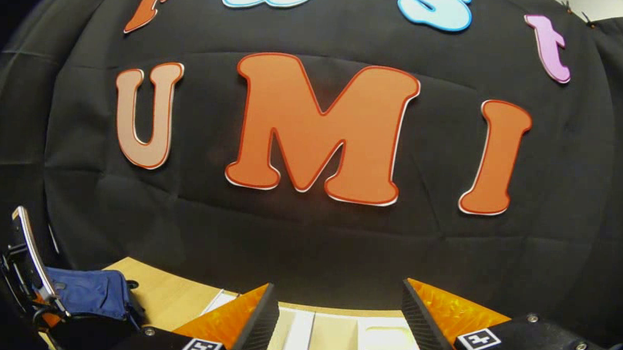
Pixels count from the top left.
<question>For my depth test, please say which of the spot at pixel (442, 287) and the spot at pixel (356, 16) is the farther object.</question>
<answer>The spot at pixel (442, 287)</answer>
<question>Checking: how far is the spot at pixel (355, 155) from the spot at pixel (323, 176)?</question>
<answer>8.1 cm</answer>
<question>Depth reading at the spot at pixel (161, 63)?</question>
<answer>47.4 cm</answer>
